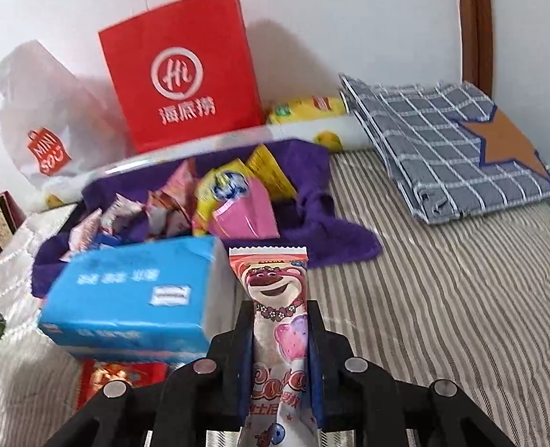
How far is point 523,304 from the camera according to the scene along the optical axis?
0.579ft

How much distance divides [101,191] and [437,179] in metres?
0.465

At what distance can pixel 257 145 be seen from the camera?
40.1cm

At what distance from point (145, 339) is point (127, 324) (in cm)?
1.6

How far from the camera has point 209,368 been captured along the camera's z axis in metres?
0.074

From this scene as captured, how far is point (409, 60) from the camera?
49.1 centimetres

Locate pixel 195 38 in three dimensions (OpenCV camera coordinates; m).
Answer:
(-0.114, -0.269, 0.356)

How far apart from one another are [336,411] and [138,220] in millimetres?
347

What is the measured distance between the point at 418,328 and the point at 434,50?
570mm

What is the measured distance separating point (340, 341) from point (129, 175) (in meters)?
0.420

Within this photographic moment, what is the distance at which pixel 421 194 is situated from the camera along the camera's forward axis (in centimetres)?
26.5

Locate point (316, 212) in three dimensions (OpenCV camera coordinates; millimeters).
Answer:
(36, -10, 257)

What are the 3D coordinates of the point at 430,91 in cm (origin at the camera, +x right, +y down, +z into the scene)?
(27.1, -23.4, 42.8)

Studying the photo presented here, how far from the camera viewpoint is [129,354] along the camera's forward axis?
0.185m

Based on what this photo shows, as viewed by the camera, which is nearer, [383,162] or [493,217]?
[493,217]

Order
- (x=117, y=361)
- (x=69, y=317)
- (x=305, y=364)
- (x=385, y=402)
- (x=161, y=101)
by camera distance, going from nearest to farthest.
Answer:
(x=385, y=402)
(x=305, y=364)
(x=69, y=317)
(x=117, y=361)
(x=161, y=101)

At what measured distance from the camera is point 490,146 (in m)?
0.323

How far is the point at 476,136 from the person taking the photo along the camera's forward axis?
13.51 inches

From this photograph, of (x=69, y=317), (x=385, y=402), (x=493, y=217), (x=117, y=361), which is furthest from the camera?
(x=493, y=217)

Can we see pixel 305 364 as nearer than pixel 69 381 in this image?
Yes

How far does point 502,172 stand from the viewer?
11.10 inches

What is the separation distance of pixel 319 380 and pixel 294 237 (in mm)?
165

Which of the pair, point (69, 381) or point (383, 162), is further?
point (383, 162)
